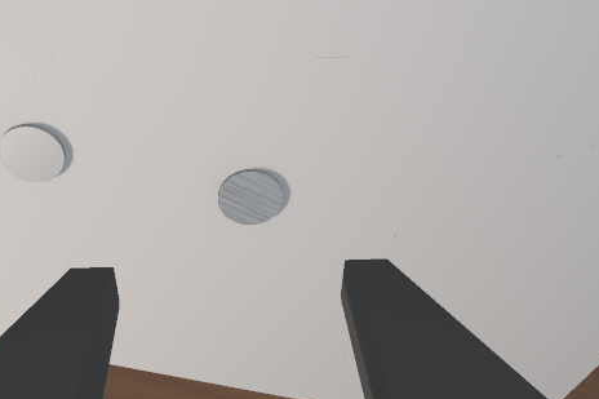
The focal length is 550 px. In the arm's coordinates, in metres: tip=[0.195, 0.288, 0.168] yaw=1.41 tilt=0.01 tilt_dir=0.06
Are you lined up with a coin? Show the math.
Coin: pixel (251, 196)
Where the gripper would land: (223, 53)
Gap right in the picture ≈ 0.008 m
Gap up in the picture ≈ -0.050 m
Picture right, in the arm's axes = (cos(yaw), sin(yaw)) = (cos(1.41), sin(1.41)) = (0.160, 0.987)
Picture up, in the arm's axes = (-sin(yaw), cos(yaw)) = (-0.987, 0.160)
Move = gap right × picture right + gap up × picture up = 0.008 × (0.160, 0.987) + (-0.050) × (-0.987, 0.160) = (0.051, 0.000) m
Target = tip + move = (0.195, 0.288) + (0.051, 0.000) = (0.246, 0.288) m
Distance to move = √(0.051² + 0.000²) = 0.051 m
Lined up (within 0.02 m)? 0.051 ≥ 0.02, so no
